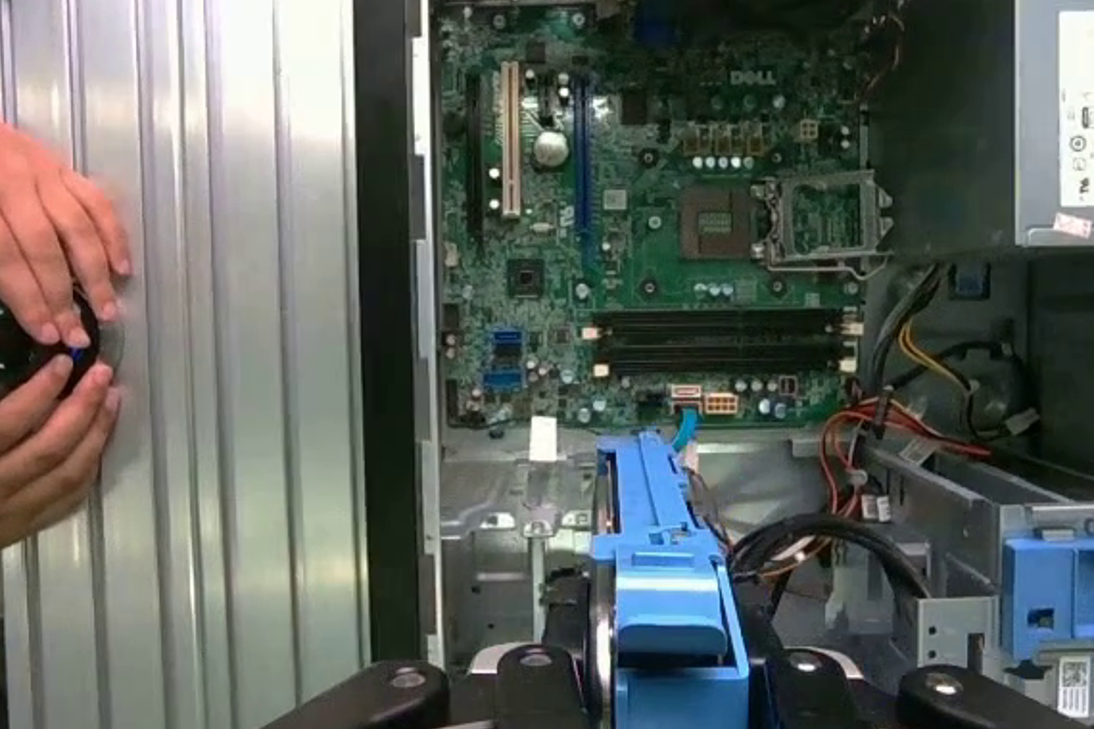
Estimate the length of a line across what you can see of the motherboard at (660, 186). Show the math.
Physical span ≈ 22.3 cm
Endpoints: (659, 31), (663, 418)
Apparent span = sqrt((663 - 659)^2 + (418 - 31)^2) = 387 px
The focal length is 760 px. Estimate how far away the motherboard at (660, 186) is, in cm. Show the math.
Depth = focal length * physical span / apparent span = 760 * 22.3 / 387 = 43.8 cm
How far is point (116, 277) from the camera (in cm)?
44.4
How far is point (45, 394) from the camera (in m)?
0.40
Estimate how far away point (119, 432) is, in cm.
44.7
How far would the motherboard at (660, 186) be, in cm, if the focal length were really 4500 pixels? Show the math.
Depth = focal length * physical span / apparent span = 4500 * 22.3 / 387 = 259.3 cm
